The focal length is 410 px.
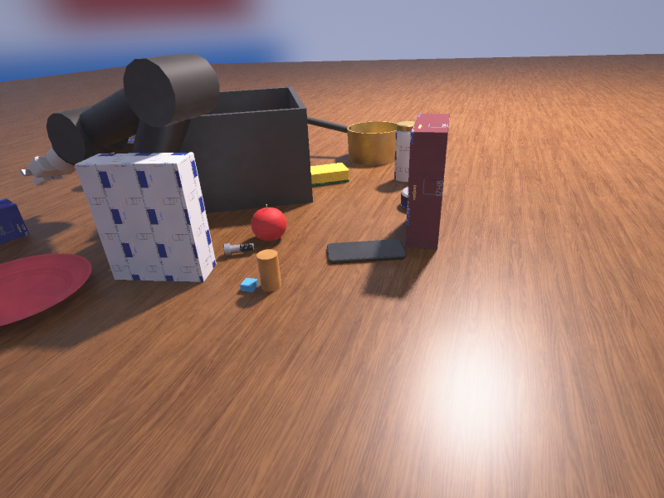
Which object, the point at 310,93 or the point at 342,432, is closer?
the point at 342,432

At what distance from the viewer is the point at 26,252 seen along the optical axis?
831 mm

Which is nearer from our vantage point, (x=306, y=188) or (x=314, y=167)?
(x=306, y=188)

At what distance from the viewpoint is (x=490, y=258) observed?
0.730m

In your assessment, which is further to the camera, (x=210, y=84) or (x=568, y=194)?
(x=568, y=194)

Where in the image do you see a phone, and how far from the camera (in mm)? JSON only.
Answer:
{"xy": [365, 251], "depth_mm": 755}

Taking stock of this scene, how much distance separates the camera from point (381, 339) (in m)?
0.556

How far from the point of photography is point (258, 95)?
4.034ft

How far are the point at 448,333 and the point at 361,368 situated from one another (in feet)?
0.449

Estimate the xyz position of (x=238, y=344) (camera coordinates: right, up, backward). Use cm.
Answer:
(-12.7, -12.9, -56.0)

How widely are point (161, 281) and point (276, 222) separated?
9.17 inches

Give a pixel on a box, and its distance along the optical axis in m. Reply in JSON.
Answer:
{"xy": [149, 215], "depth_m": 0.652}

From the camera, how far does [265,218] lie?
0.790 metres

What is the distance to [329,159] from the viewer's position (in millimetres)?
1318

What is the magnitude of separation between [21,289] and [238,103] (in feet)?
2.537

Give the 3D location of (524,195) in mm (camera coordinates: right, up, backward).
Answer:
(459, 128, -982)

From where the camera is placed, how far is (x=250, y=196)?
38.18 inches

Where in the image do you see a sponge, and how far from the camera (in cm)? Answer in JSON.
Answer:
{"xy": [329, 174], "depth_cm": 109.7}

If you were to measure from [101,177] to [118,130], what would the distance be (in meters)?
0.191

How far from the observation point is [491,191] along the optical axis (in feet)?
3.330
